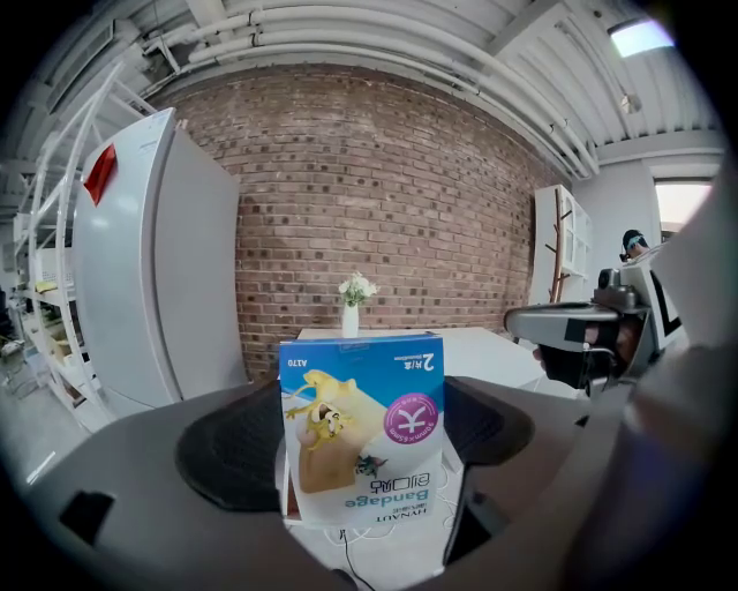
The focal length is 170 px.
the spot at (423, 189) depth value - 90.5 centimeters
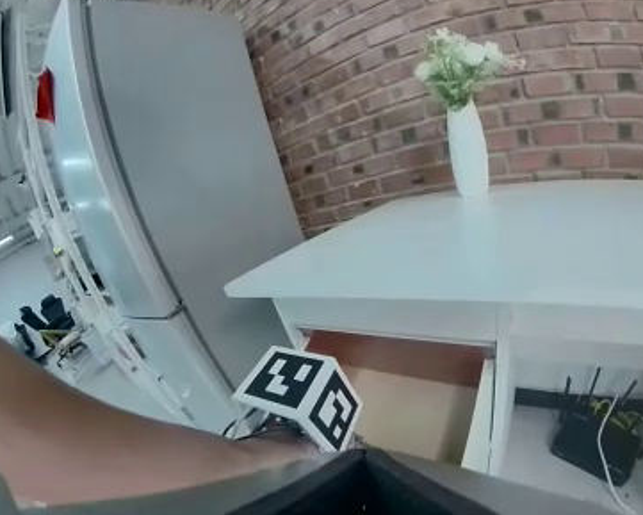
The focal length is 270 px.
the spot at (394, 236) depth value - 35.9 centimeters
